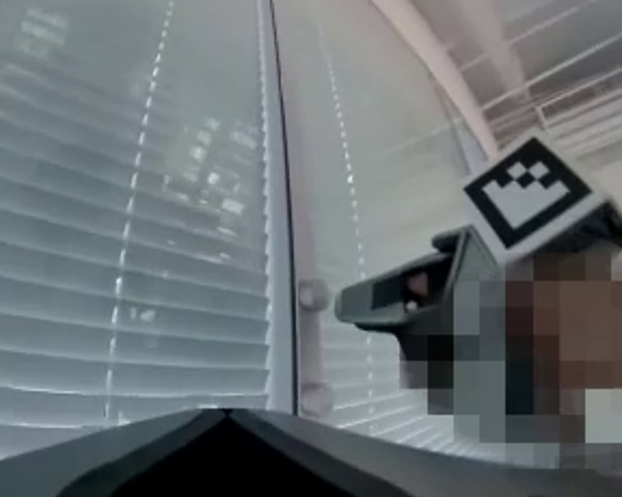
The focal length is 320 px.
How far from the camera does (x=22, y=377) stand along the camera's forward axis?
0.475 ft

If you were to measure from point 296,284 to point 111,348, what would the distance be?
0.187m

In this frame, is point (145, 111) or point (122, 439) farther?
point (145, 111)

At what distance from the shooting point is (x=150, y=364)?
0.715ft

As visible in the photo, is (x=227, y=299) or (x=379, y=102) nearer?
(x=227, y=299)

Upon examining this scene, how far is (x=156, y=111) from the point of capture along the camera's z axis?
0.273 metres

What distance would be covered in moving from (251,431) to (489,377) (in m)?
0.134

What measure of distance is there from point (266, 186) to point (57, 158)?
8.69 inches

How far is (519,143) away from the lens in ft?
0.573

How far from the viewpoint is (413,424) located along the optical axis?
0.525 metres

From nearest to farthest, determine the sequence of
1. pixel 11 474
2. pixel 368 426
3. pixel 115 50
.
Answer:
1. pixel 11 474
2. pixel 115 50
3. pixel 368 426

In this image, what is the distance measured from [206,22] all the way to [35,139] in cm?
28.9

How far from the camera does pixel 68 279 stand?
183mm

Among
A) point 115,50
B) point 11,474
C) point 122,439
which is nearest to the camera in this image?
point 11,474

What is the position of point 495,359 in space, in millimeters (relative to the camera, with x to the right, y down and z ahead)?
(96, 56, 161)

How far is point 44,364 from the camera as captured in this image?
158 millimetres

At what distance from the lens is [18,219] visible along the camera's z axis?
162mm

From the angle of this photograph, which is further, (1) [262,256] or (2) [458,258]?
(1) [262,256]

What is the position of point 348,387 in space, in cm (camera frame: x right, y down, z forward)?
(5.3, 17.5, 40.6)

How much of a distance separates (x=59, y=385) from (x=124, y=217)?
0.449 feet

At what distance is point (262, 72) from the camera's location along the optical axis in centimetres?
41.5

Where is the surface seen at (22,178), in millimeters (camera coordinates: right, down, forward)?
(-199, -51, 168)

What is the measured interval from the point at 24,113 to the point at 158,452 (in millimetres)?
261
